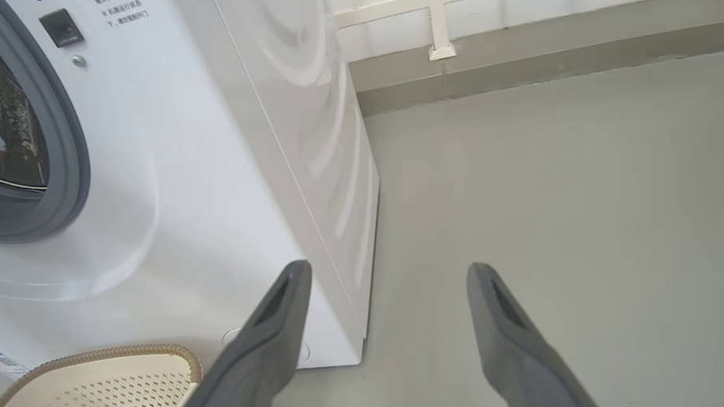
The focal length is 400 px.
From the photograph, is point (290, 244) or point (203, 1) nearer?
point (203, 1)

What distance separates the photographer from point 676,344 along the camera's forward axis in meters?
0.412

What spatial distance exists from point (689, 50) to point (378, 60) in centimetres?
71.8

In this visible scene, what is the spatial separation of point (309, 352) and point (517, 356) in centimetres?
42.3

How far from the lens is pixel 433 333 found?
0.507 m

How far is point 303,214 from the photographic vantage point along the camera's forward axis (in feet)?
1.223

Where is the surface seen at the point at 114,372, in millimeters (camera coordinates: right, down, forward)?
(-293, 201, 479)

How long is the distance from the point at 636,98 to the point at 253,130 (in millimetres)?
807

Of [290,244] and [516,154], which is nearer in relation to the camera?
[290,244]

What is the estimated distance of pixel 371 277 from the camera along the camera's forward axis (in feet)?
1.995

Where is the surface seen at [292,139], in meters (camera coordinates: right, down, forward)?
(-0.062, -0.058, 0.366)

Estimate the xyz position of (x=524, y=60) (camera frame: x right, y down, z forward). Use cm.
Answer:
(36.9, -32.5, 90.0)

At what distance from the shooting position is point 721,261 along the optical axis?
46.6 cm

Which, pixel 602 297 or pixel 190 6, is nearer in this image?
pixel 190 6

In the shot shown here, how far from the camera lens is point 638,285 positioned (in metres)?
0.475

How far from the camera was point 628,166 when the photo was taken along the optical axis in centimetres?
64.1

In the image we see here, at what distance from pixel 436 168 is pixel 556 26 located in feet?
1.821

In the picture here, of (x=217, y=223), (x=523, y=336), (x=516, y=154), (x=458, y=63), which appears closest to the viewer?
(x=523, y=336)

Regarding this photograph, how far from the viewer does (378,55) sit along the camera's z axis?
108.2 centimetres

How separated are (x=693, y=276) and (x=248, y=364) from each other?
1.887 feet

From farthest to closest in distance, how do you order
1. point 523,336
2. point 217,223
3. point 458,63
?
point 458,63
point 217,223
point 523,336

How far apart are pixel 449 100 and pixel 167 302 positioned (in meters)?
0.772

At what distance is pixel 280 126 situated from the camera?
0.344 m
